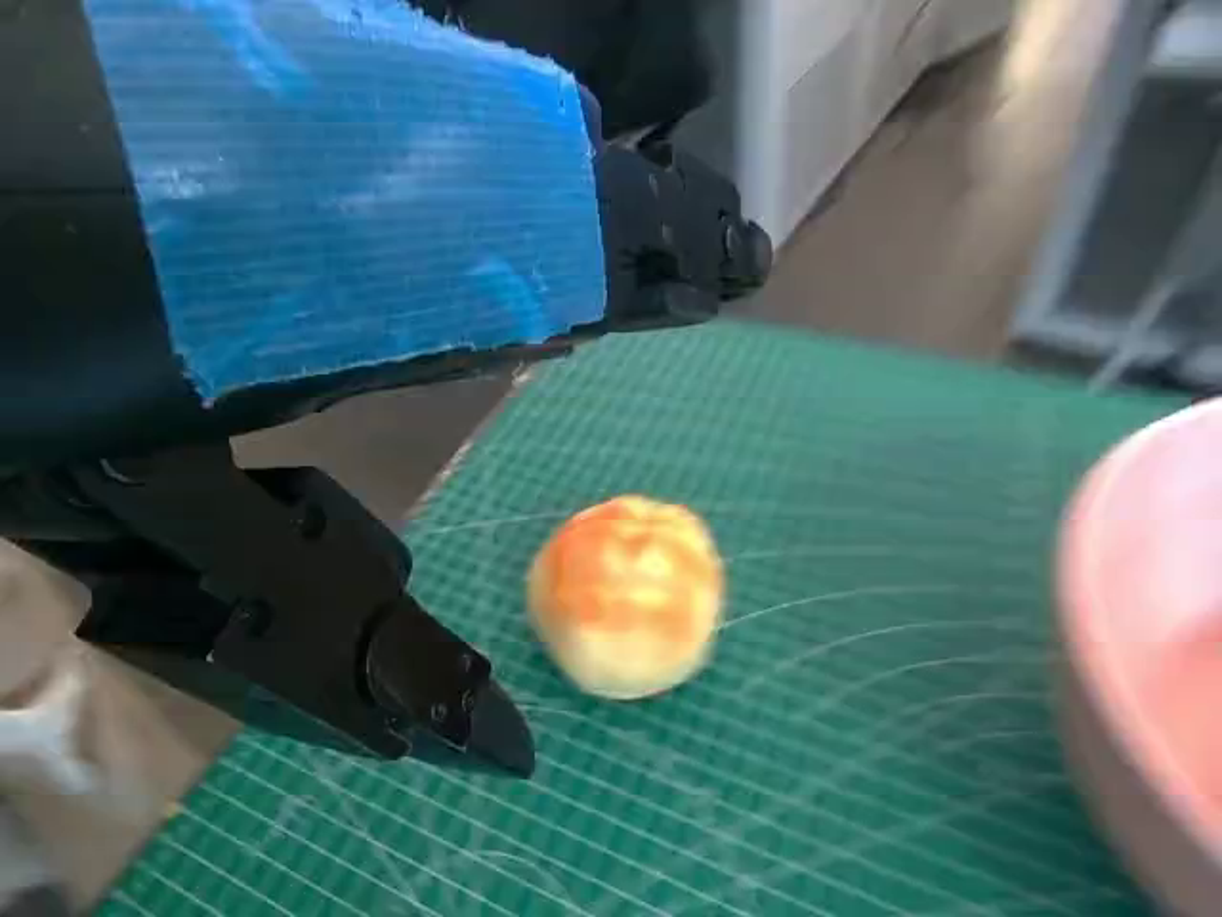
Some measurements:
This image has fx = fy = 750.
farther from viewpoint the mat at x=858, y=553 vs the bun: The mat.
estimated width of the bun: 2.9 in.
